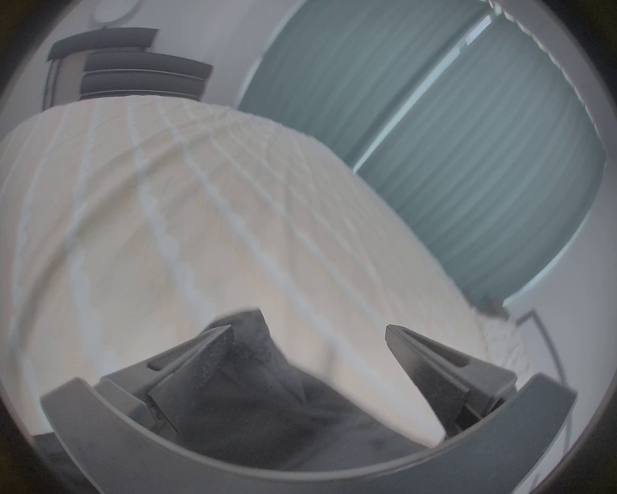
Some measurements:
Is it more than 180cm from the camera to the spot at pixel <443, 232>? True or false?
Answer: false
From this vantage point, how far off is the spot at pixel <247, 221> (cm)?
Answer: 18.3cm
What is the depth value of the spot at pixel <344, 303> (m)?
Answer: 0.191m
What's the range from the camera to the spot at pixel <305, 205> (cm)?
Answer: 28.6cm
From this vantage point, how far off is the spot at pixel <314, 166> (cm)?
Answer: 48.8cm
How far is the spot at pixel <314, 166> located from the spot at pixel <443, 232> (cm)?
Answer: 119.2cm
